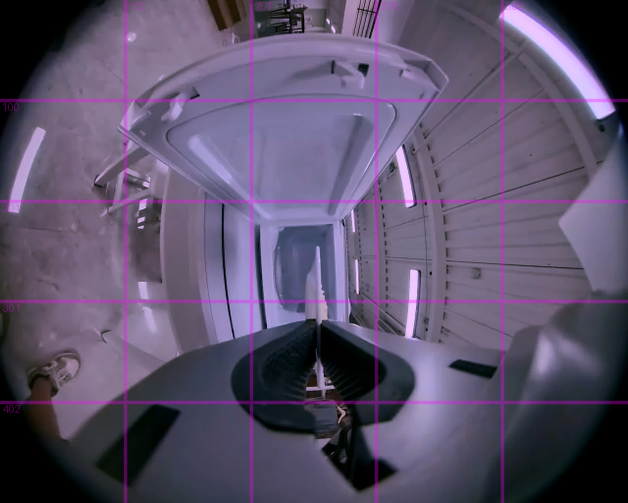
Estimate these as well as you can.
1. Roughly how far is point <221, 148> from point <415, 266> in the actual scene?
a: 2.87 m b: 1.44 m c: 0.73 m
a
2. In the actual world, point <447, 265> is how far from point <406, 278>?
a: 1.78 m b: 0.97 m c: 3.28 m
b
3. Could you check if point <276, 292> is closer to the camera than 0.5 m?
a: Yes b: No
a
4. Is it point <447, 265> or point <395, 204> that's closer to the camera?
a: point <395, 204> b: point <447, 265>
b
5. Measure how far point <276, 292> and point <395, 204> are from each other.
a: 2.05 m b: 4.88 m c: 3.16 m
c
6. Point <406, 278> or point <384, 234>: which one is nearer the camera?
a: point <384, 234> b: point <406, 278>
b
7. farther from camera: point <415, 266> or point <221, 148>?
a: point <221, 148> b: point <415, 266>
b
